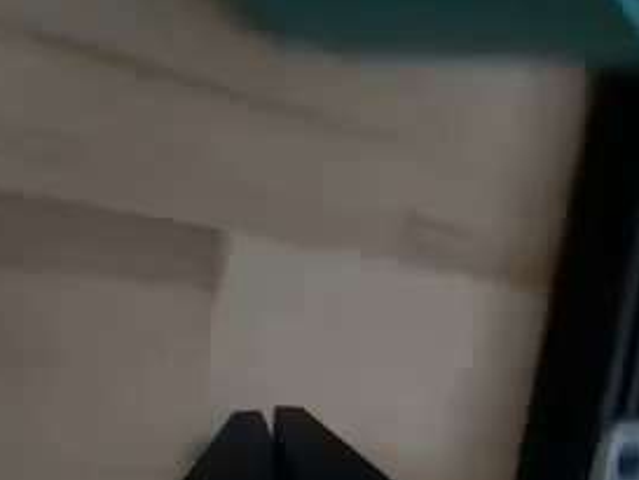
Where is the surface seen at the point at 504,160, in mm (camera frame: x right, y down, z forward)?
(45, -19, 204)

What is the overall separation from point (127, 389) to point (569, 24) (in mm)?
93

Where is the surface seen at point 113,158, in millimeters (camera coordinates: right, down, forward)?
(-37, -15, 135)

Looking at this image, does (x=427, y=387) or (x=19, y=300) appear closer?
(x=19, y=300)

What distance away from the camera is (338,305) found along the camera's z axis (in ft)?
0.567

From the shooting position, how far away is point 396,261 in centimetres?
18.3

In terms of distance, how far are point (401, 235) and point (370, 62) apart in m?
0.039

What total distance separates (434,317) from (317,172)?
0.168ft

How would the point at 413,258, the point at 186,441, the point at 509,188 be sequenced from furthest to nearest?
the point at 509,188 → the point at 413,258 → the point at 186,441

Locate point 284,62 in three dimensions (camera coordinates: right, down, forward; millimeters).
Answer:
(-8, -35, 158)

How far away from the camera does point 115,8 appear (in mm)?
134

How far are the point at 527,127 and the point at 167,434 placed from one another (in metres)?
0.122

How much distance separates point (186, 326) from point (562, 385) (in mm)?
120

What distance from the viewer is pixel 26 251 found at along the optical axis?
0.126 metres

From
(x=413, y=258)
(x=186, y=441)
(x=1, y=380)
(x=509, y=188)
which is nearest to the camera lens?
(x=1, y=380)

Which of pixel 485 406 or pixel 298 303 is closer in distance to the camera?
pixel 298 303

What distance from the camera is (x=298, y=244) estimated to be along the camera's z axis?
6.46 inches

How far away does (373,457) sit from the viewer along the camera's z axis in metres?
0.184

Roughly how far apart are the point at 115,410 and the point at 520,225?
0.393ft

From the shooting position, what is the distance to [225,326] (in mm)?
154

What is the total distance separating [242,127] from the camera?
15.3 centimetres

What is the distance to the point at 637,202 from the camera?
0.722ft

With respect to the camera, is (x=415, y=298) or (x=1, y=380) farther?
(x=415, y=298)
